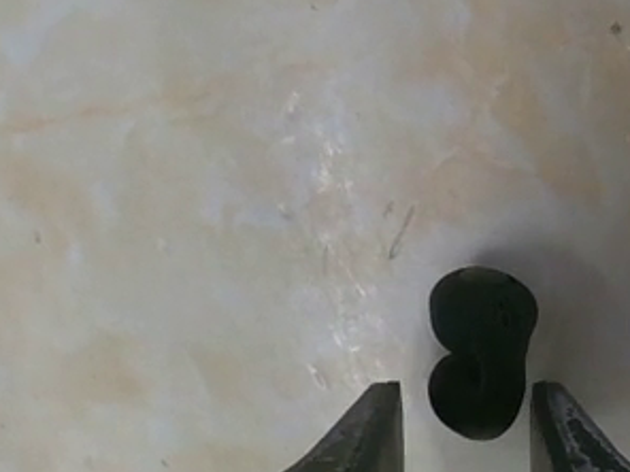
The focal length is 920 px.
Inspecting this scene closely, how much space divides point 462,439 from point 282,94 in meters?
0.066

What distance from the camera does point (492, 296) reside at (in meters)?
0.142

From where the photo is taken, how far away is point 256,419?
0.177 meters

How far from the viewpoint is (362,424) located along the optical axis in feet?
0.392

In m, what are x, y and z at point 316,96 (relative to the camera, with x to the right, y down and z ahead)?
(0.001, -0.022, 0.153)

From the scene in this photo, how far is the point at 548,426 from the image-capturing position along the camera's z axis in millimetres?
116

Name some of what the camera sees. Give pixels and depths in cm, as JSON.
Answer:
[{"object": "counter", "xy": [18, 77], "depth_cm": 18.2}]

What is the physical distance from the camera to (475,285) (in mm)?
143

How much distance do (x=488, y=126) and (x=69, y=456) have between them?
11.8cm

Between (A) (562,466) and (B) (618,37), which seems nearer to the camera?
(A) (562,466)

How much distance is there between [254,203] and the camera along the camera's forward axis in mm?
164

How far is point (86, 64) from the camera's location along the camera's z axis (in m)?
0.174

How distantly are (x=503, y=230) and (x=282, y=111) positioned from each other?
42 mm

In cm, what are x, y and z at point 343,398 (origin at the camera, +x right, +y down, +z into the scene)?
(0.6, 2.9, 16.6)

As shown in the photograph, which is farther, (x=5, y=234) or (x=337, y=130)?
(x=5, y=234)

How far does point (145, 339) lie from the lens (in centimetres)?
18.4

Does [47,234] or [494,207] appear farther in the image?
[47,234]

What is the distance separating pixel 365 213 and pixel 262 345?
0.034 m
